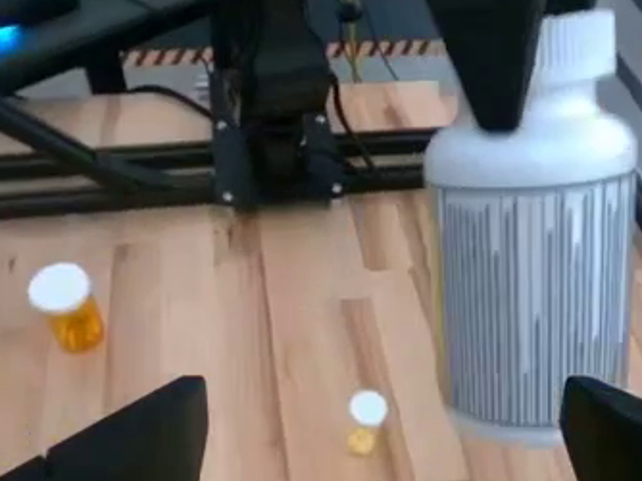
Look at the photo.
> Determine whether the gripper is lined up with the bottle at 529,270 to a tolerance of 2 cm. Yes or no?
No.
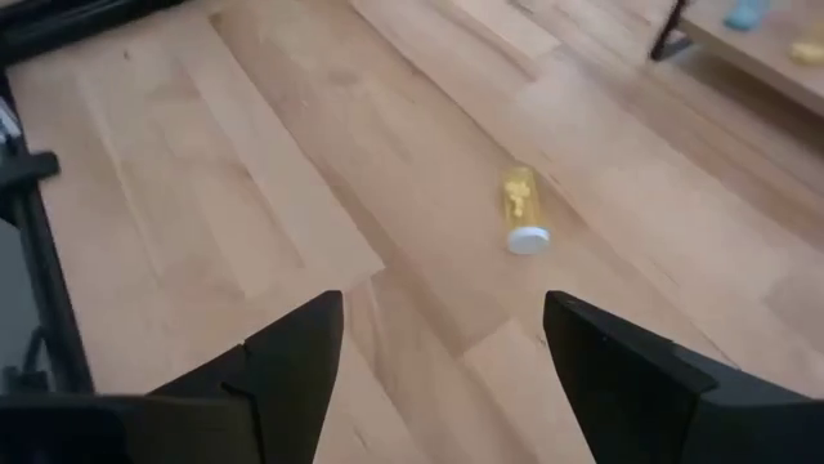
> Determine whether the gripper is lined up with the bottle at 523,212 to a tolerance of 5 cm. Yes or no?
No.
